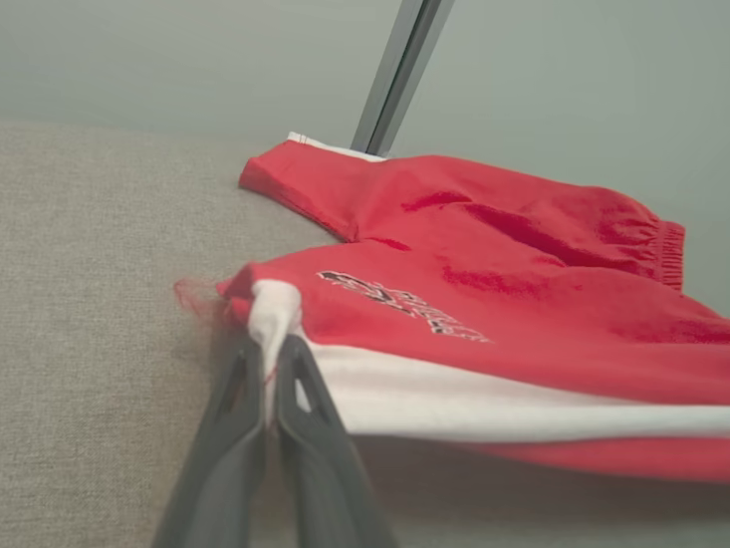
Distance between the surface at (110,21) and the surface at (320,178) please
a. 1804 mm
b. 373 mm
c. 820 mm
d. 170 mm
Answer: b
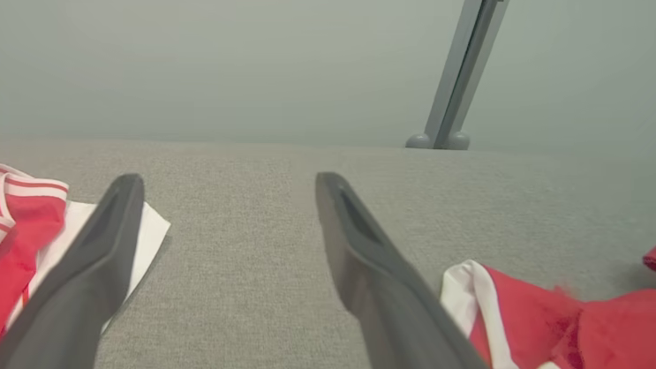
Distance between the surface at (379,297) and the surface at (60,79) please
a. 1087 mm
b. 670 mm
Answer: b
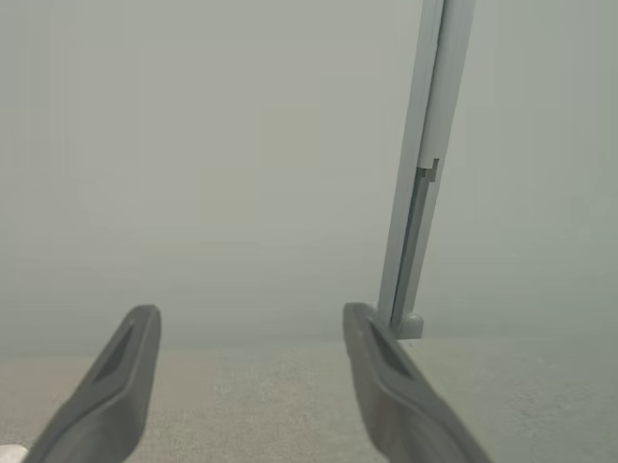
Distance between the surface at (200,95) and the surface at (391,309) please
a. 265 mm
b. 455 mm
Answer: b
